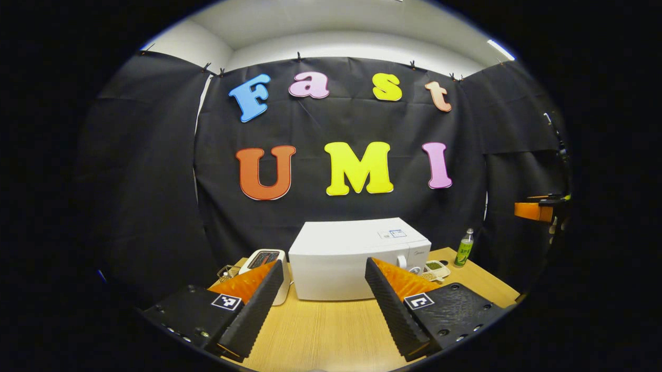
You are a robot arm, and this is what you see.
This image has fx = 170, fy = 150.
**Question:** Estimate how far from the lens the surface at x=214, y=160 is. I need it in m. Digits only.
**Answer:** 0.69

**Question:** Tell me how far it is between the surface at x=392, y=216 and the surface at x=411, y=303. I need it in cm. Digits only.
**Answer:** 79

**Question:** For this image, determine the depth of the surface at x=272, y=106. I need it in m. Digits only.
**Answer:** 0.74

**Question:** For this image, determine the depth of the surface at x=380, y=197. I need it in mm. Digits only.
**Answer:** 802

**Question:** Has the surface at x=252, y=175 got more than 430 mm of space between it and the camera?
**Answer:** Yes.

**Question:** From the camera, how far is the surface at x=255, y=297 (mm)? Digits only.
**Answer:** 75

